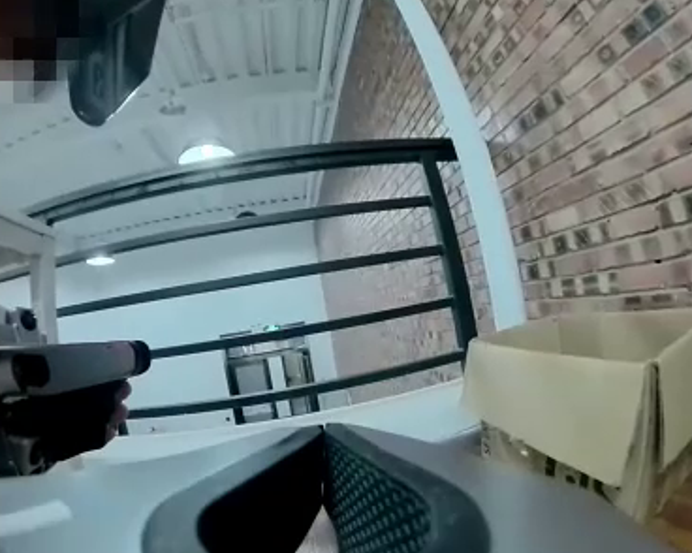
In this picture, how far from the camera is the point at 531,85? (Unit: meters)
0.661 meters
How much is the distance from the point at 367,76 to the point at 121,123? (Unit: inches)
110.7 inches
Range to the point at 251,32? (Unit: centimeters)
229.0 centimeters
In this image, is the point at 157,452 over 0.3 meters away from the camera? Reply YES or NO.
YES
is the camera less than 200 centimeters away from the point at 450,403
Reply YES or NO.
YES
